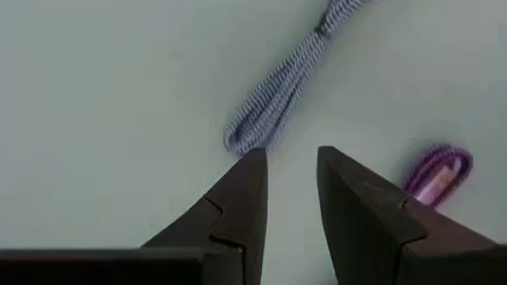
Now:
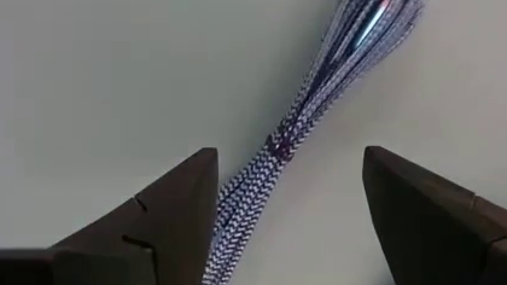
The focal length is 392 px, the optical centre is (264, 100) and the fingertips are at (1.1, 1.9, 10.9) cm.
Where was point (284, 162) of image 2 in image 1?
[329, 39]
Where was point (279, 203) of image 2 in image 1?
[330, 66]
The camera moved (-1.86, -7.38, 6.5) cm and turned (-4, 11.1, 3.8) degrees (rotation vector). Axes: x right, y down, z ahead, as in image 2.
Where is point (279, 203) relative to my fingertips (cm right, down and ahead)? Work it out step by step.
Match in image 1: (330, 66)
Lens distortion: small
Corrected for the turn = (330, 66) rotated by (4, -11.1, -3.8) degrees = (250, 37)
Disparity in y = 37 − 203 = -166 px
Pixels from centre = 37 − 100 = -63 px
Depth = (focal length × move down − pixels from centre × move ahead) / disparity = (392 × (-7.38) − (-63) × 6.5) / (-166) = (-2892.96 − (-409.5)) / (-166) = -2483.46 / (-166) = 15.0 cm
Right of the camera = (x − centre x) × depth / focal length = (279 − 264) × 15.0 / 392 = 0.6 cm
Down from the camera = (y − centre y) × depth / focal length = (203 − 100) × 15.0 / 392 = 3.9 cm
Offset = (right, down, depth) − fingertips = (0.6, 3.9, 15.0) − (1.1, 1.9, 10.9) = (-0.5, 2.0, 4.1) cm
Is that point where the fingertips would close? no
